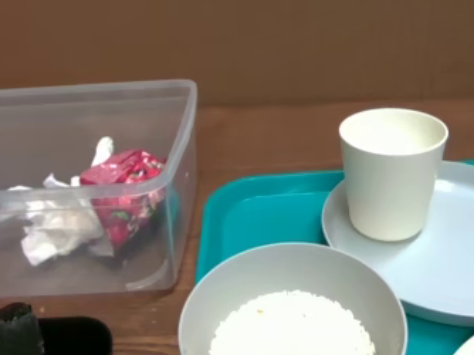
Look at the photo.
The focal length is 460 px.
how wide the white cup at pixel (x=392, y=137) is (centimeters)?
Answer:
6.3
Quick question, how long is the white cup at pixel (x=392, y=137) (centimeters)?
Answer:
10.2
